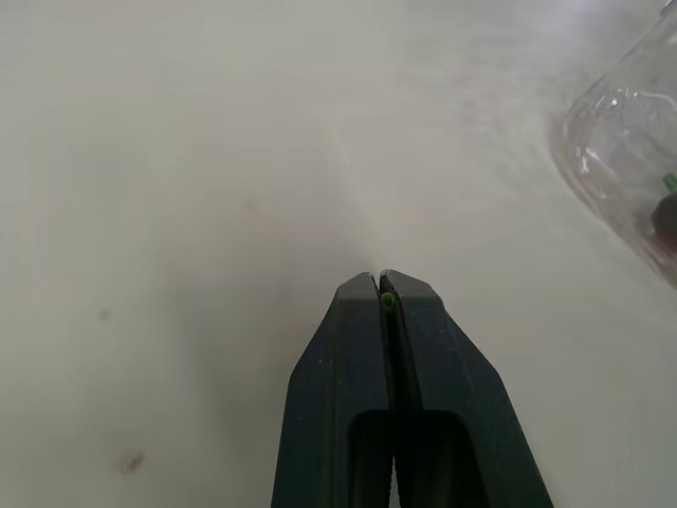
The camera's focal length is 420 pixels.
> What's the distance to pixel [660, 227] from the camera position?
20.0 centimetres.
> Distance from camera to pixel [262, 250]: does it exceed 9 centimetres? Write 1 for yes and 0 for no.
1
> I want to know how far pixel [488, 369] is from the camera.
6.5 centimetres.
> What's the distance to pixel [575, 106] from the camera position?
22.3 centimetres.
> Would you say pixel [240, 315] lies more than 7.9 centimetres from where the camera is? Write 1 for yes and 0 for no.
1
> What distance separates pixel [240, 315] from pixel [488, 369]?
5.8 centimetres.
